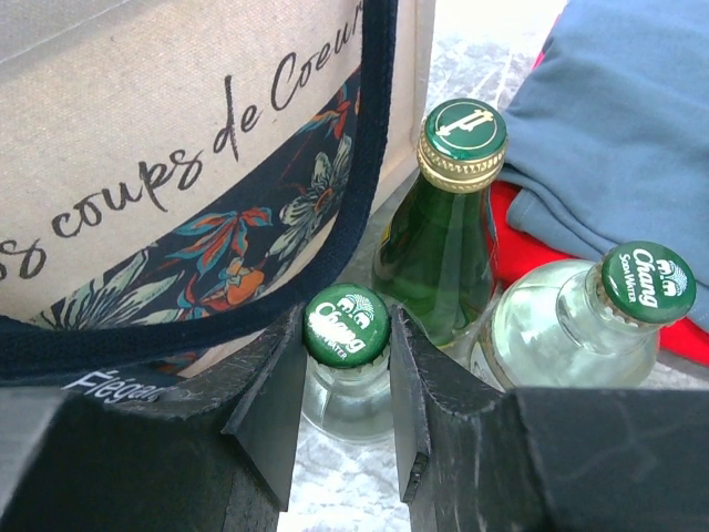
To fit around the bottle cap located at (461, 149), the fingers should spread 25 millimeters.
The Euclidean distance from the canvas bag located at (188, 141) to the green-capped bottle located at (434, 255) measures 103 millimeters.
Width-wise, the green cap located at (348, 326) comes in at 25 millimeters.
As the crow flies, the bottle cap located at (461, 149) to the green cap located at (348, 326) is 62 millimeters.
